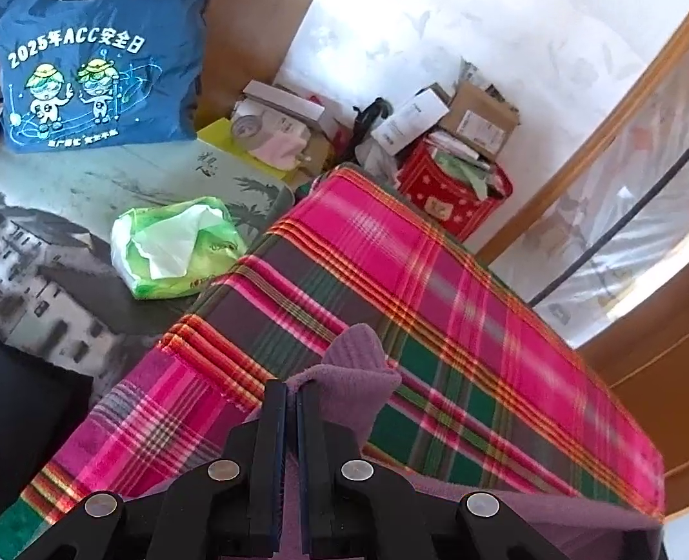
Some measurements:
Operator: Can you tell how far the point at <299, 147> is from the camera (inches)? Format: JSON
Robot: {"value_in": 42.4}
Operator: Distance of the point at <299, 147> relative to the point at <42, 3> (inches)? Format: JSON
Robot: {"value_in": 33.3}
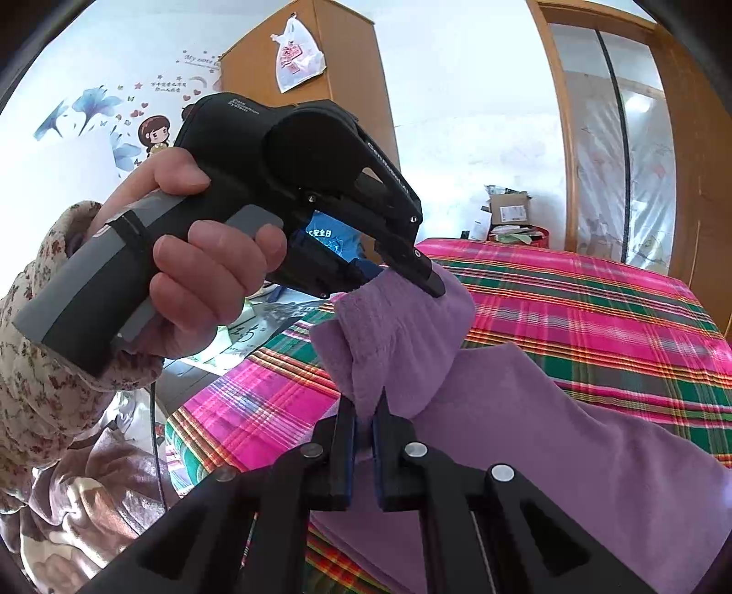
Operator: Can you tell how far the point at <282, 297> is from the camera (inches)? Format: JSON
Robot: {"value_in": 33.5}
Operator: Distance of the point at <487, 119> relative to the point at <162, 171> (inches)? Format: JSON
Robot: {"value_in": 62.0}
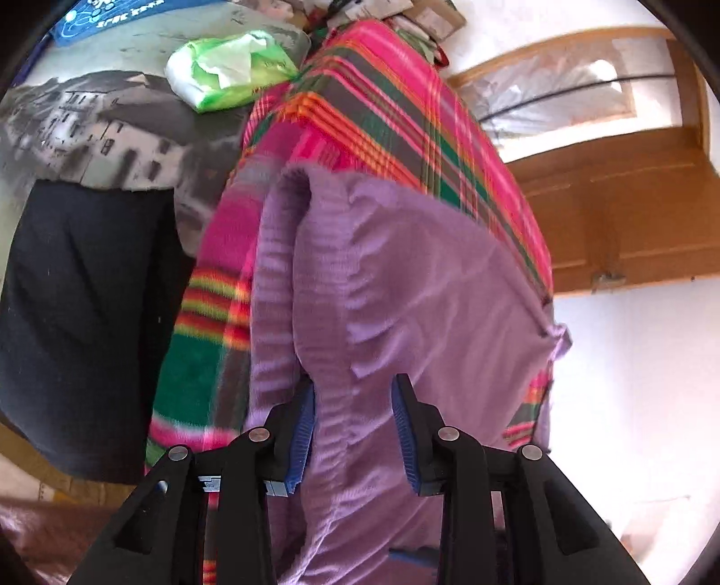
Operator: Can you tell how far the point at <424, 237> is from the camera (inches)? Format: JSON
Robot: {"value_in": 6.5}
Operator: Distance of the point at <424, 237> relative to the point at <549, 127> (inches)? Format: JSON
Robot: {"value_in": 72.3}
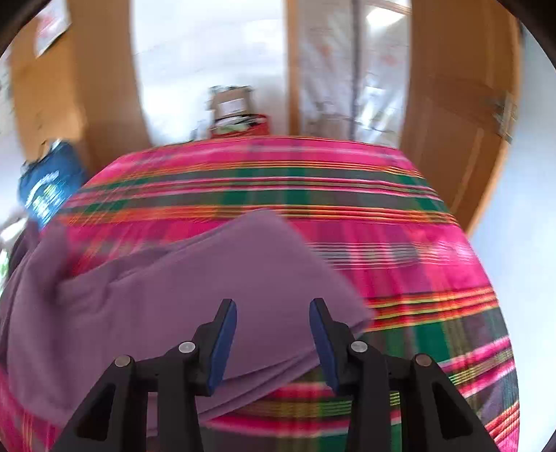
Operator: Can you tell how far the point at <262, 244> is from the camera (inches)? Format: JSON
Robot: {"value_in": 7.6}
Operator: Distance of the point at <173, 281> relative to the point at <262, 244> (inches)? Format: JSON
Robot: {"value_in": 3.2}
